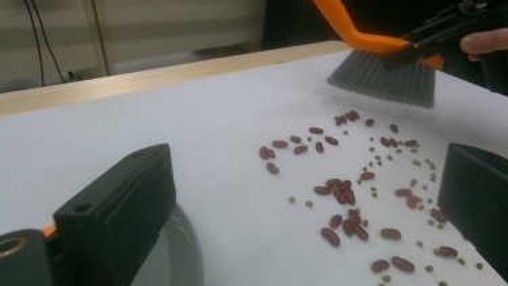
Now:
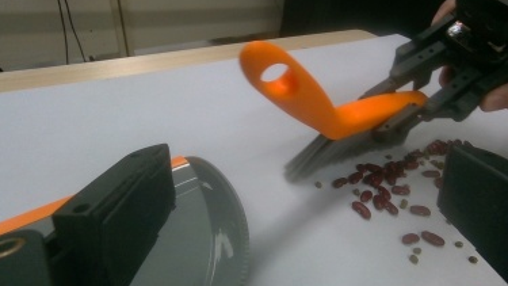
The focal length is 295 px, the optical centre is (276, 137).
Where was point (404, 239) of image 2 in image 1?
[373, 266]
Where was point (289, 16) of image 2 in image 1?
[270, 27]
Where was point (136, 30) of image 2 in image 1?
[115, 44]
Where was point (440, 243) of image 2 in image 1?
[411, 268]
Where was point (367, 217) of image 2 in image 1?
[337, 245]
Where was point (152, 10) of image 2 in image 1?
[131, 23]
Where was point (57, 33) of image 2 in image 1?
[30, 49]
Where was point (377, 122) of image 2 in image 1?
moved
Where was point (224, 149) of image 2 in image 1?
[189, 177]
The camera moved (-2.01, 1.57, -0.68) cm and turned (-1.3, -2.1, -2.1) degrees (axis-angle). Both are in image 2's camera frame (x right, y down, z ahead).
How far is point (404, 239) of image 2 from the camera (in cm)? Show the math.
Match in image 1: (373, 266)
Lens distortion: small
With the camera's turn undone = (373, 266) rotated by (1.3, 2.1, 2.1) degrees = (379, 263)
Disparity in x = 379 − 404 = -25 px
Pixels from centre = 379 − 276 = 103 px
Depth = (focal length × move right − pixels from centre × move ahead) ÷ disparity = (295 × (-2.01) − 103 × (-0.68)) ÷ (-25) = (-592.95 − (-70.04)) ÷ (-25) = -522.91 ÷ (-25) = 20.9 cm
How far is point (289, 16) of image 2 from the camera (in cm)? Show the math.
Match in image 1: (270, 27)
Lens distortion: small
With the camera's turn undone = (270, 27) rotated by (1.3, 2.1, 2.1) degrees = (285, 19)
Disparity in x = 285 − 289 = -4 px, too small to triangulate
Depth by eye ≈ 161.9 cm
